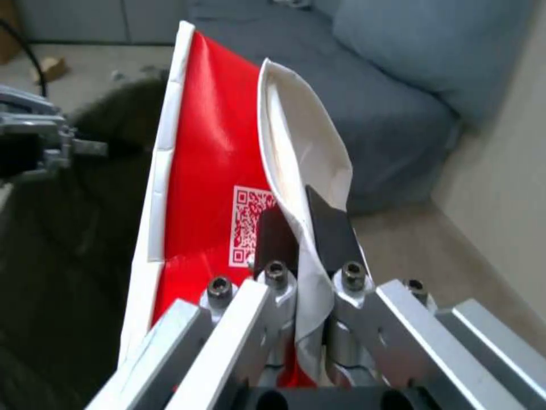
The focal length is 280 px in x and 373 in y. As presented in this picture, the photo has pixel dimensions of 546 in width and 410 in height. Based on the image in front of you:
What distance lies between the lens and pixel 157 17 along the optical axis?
1.790 m

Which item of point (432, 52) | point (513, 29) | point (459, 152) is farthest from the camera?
point (459, 152)

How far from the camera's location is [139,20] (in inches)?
69.89

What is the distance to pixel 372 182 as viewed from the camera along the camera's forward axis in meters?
0.775

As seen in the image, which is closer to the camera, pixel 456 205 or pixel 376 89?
pixel 376 89

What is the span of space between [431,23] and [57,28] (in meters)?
2.071

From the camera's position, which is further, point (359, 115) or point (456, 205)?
point (456, 205)

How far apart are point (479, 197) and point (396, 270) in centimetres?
33.2

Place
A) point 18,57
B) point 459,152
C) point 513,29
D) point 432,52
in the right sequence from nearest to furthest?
1. point 513,29
2. point 432,52
3. point 459,152
4. point 18,57

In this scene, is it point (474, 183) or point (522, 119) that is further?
point (474, 183)

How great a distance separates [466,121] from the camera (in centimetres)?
79.7

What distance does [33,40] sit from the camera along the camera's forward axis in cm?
171.5

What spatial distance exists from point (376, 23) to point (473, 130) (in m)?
0.393

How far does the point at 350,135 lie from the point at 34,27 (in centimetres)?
204.3

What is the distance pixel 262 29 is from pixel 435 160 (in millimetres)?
727

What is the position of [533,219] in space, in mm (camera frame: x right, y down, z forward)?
(673, 29, 708)

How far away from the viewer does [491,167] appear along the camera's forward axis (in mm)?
797

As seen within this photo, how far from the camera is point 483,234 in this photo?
0.843 meters

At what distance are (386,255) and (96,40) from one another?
1987 millimetres

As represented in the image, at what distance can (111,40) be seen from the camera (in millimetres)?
1799

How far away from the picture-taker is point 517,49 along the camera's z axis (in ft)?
2.205

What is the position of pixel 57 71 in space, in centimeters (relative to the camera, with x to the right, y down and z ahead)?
(-115.8, -53.6, 147.4)

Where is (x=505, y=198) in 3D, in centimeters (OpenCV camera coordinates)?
(65.4, -1.3, 77.0)
